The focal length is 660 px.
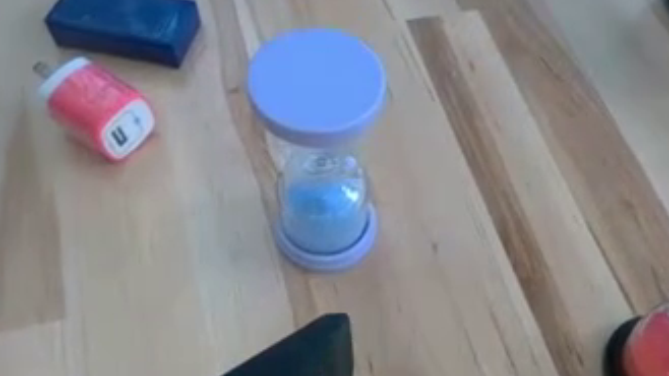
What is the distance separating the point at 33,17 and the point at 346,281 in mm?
221

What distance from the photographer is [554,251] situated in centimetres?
29.4

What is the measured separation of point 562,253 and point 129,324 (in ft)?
0.619

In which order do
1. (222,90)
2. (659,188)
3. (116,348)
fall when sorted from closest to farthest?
(116,348) → (659,188) → (222,90)

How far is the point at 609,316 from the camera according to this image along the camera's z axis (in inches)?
10.81

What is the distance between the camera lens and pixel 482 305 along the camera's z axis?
0.281 metres

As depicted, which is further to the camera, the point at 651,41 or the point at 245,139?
the point at 651,41

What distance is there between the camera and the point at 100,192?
1.043ft

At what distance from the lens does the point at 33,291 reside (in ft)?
0.960

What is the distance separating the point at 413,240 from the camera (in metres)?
0.299

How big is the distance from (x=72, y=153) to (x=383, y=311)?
16.2 cm

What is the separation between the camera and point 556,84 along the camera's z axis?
0.350m

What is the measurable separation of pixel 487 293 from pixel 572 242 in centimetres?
5.1

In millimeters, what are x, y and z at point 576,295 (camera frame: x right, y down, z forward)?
(109, 49, 281)

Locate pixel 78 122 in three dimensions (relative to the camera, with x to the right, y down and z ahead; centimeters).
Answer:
(-10.7, -2.7, 31.1)

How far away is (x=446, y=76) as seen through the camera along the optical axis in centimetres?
35.4

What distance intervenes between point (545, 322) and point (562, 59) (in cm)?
16.2

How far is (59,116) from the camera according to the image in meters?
0.315

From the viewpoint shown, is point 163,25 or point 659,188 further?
point 163,25

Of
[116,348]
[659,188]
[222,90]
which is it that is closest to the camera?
[116,348]

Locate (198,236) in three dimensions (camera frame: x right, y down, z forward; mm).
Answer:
(-57, 22, 304)

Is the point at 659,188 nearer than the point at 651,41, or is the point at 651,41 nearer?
the point at 659,188

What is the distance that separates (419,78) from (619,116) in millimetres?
110
